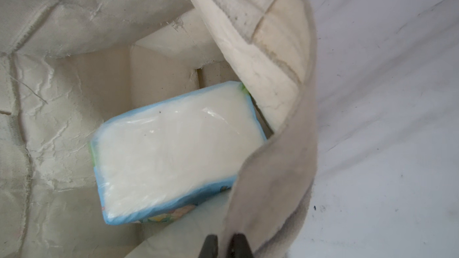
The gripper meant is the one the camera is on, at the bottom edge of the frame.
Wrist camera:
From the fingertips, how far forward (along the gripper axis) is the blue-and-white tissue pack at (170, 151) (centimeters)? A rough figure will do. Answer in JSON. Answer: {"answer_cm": 7}
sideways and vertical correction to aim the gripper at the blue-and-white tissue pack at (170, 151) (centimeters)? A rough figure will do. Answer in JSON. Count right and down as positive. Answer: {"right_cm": -4, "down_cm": 0}
